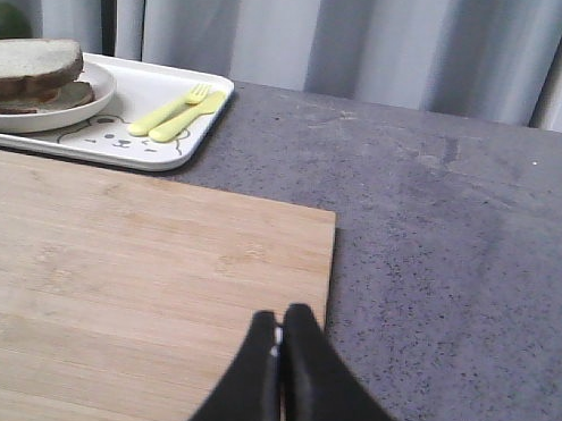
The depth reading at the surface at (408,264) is 42.1 cm.
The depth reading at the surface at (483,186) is 55.6 cm.
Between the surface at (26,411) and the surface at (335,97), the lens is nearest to the surface at (26,411).
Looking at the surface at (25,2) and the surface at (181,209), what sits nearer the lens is the surface at (181,209).
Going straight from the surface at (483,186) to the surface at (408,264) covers 18.3 cm.
